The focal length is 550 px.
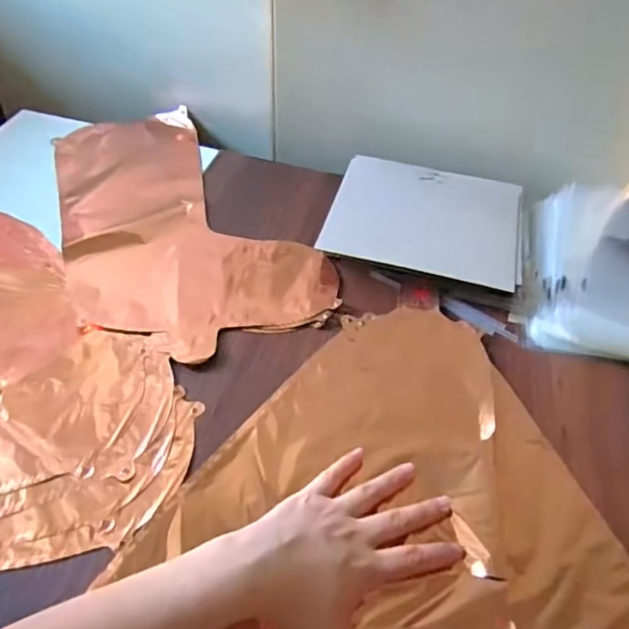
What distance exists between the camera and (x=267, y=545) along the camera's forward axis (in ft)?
1.123

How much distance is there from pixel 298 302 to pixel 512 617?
307 millimetres

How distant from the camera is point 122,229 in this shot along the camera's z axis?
23.49 inches

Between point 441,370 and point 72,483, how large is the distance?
307mm

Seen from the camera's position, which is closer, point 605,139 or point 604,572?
point 604,572

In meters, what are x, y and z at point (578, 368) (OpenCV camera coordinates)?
(0.241, 0.049, 0.501)

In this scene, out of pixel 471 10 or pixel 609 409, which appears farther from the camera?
pixel 471 10

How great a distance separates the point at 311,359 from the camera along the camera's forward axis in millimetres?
492

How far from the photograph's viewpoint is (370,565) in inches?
13.99

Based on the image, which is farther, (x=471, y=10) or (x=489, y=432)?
(x=471, y=10)

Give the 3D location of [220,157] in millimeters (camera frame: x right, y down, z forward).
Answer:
(-120, -199, 698)

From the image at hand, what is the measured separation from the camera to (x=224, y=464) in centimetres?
41.9

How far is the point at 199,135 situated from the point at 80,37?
0.904 feet

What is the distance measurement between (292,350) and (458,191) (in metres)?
0.274

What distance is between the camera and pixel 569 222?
1.886 ft

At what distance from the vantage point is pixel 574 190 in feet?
1.988

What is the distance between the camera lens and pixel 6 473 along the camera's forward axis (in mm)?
402

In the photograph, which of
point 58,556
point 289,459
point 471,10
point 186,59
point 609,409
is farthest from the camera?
point 186,59

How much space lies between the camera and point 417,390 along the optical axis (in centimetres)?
47.0

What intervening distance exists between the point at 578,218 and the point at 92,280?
0.505m

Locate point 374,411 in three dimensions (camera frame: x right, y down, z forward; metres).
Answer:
(0.051, 0.081, 0.460)

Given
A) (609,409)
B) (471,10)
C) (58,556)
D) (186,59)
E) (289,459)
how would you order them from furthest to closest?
1. (186,59)
2. (471,10)
3. (609,409)
4. (289,459)
5. (58,556)

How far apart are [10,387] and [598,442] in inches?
19.22
